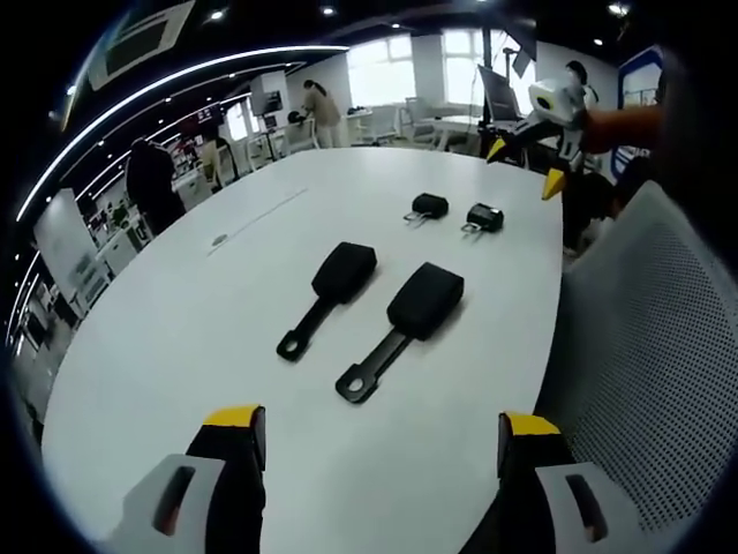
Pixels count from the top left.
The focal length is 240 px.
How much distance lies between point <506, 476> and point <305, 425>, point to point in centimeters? 17.2 cm
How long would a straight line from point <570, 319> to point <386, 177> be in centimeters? 48.3 cm
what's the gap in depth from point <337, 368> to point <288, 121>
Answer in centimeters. 217.3 cm
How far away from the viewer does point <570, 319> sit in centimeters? 23.2 cm
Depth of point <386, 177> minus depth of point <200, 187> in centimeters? -128.4 cm
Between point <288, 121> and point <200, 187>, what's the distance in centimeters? 142.5 cm
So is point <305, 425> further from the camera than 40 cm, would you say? no
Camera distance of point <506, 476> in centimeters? 6.1 cm
